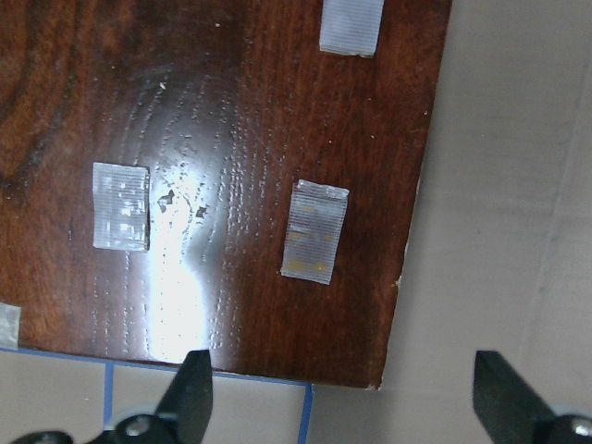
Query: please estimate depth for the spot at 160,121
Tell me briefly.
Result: Approximately 24.6 centimeters.
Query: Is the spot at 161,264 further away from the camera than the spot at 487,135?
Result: No
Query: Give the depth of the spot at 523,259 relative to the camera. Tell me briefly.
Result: About 47.1 centimeters.
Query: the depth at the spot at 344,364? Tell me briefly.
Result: Maybe 27.2 centimeters.
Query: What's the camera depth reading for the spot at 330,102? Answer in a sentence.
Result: That's 24.4 centimeters.
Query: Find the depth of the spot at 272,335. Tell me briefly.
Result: Roughly 27.0 centimeters.
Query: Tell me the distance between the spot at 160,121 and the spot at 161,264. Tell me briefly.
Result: ~8.5 centimeters
